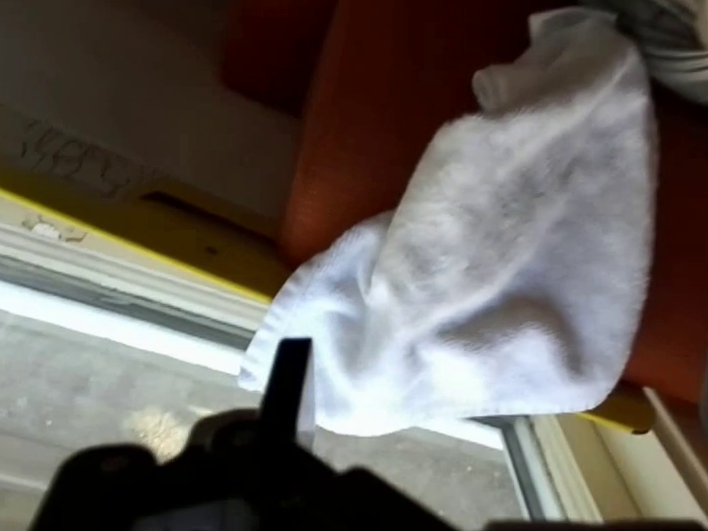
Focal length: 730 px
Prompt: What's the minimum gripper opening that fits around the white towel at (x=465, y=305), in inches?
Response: 6.5 inches

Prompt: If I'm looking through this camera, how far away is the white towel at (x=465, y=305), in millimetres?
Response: 397 millimetres

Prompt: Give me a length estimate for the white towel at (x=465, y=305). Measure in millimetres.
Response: 251 millimetres

